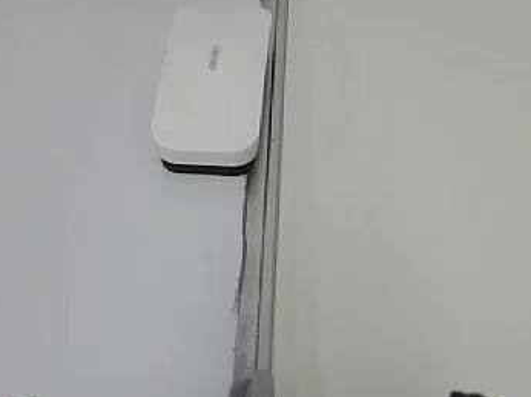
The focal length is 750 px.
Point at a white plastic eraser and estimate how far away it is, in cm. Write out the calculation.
Position in the image: (211, 86)
Edge pixels: (159, 82), (263, 93)
Span in pixels = √((263 - 159)² + (93 - 82)²) = 105 px
Physical span ≈ 6.2 cm
Distance from the camera = focal length · physical span / span in pixels = 750 · 6.2 / 105 = 44.3 cm
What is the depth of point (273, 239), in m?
0.41
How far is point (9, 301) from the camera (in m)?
0.39
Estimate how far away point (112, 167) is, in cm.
43.9
